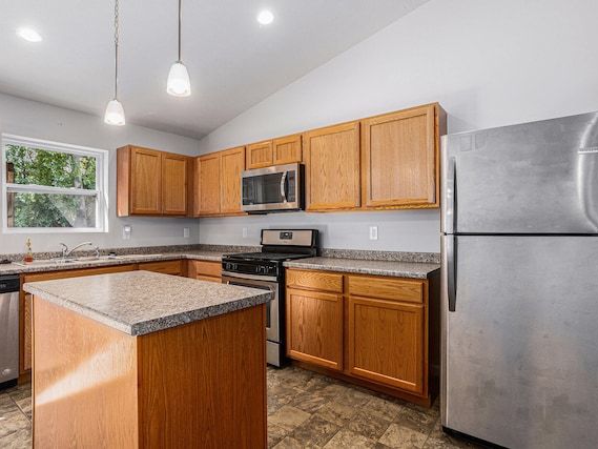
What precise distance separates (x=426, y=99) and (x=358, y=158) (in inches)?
30.0

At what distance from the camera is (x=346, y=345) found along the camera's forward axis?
2.66 meters

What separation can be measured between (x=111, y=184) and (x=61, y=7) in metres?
2.01

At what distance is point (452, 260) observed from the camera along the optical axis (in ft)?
6.43

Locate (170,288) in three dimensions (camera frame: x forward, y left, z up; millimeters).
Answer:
(1569, 586, -293)

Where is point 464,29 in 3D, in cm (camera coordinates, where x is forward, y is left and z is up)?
(274, -133, 157)

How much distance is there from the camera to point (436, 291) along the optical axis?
2501 mm

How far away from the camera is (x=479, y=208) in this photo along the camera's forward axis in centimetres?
189

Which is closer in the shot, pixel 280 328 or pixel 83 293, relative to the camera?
pixel 83 293

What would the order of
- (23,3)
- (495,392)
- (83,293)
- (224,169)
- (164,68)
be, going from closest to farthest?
(83,293)
(495,392)
(23,3)
(164,68)
(224,169)

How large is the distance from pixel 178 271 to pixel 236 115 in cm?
206

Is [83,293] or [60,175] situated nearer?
[83,293]

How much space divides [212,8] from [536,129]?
7.69 feet

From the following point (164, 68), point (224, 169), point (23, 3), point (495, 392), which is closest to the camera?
point (495, 392)

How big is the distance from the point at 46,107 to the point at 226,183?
6.29 feet

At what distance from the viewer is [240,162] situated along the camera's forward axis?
12.8ft

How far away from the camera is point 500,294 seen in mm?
1820

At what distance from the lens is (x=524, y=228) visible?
1759 millimetres

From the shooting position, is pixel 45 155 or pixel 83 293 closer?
pixel 83 293

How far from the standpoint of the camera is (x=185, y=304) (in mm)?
1250

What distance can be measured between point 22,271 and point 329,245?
262 cm

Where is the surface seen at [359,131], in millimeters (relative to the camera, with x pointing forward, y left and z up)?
(2927, -525, 794)

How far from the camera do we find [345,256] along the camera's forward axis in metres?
3.34
